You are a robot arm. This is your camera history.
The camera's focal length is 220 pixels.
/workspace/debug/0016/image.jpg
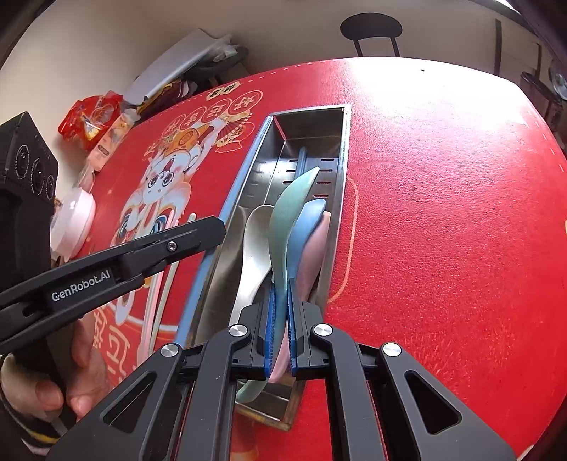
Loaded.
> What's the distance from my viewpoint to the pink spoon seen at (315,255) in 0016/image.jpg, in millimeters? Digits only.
162
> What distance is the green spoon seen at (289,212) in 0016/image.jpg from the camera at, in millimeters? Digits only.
110
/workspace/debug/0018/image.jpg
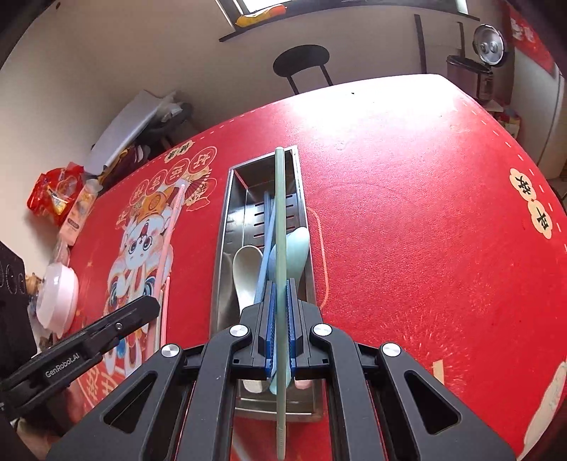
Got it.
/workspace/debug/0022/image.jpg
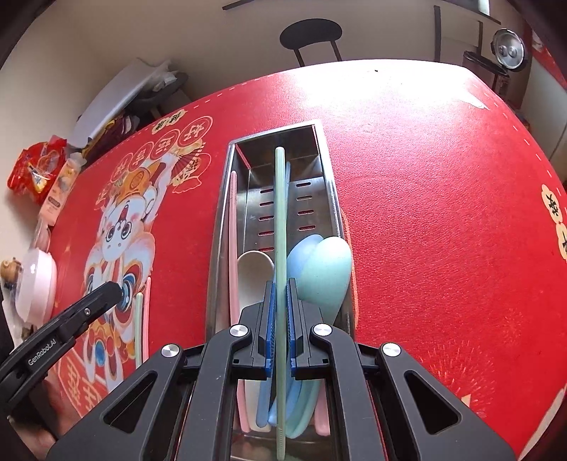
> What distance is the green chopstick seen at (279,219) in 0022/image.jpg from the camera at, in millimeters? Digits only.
139
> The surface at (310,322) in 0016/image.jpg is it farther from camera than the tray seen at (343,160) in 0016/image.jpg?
Nope.
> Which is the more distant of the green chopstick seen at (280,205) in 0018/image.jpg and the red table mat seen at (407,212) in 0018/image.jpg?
red table mat
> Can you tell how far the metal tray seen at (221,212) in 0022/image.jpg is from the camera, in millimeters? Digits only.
172
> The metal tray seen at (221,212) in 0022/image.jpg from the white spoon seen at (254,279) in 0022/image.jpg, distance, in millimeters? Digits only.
60
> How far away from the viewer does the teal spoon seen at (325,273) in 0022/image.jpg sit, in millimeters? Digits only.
119
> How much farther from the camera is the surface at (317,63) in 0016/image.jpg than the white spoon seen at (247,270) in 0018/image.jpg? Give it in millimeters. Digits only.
123
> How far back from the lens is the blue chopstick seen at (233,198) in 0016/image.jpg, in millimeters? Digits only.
182
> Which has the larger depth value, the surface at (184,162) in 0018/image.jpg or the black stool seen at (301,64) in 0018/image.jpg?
black stool seen at (301,64) in 0018/image.jpg
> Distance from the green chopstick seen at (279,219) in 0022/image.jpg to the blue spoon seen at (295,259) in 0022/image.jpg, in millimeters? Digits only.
33
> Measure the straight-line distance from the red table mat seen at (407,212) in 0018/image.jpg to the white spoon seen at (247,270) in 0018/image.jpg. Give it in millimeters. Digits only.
183
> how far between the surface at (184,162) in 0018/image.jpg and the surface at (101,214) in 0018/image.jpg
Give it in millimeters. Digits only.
406
